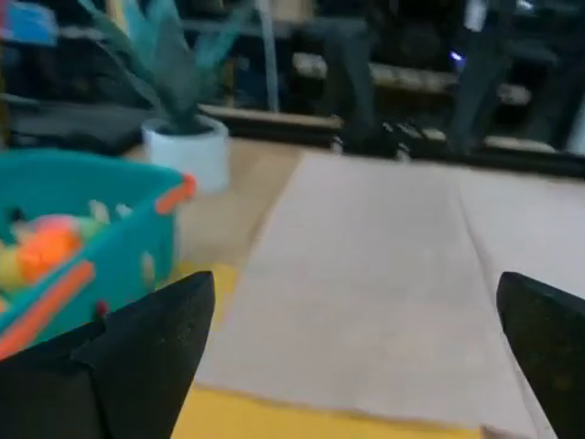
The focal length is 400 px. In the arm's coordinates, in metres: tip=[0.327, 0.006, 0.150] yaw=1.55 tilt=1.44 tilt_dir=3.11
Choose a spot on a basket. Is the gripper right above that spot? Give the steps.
Basket: pixel (20, 274)
Going straight down, the gripper lands: below the image
Error right in the image ≈ -0.217 m
Error up in the image ≈ 0.149 m
Image right, in the arm's axes = (cos(yaw), sin(yaw)) = (cos(1.55), sin(1.55)) = (0.021, 1.000)
Image up, in the arm's axes = (-sin(yaw), cos(yaw)) = (-1.000, 0.021)
Move = error right · image right + error up · image up = -0.217 · (0.021, 1.000) + 0.149 · (-1.000, 0.021) = (-0.154, -0.214) m
New position = tip + move = (0.327, 0.006) + (-0.154, -0.214) = (0.173, -0.208) m
Length of the move = √((-0.154)² + (-0.214)²) = 0.264 m
Lined up (within 0.02 m)? 0.264 ≥ 0.02, so no
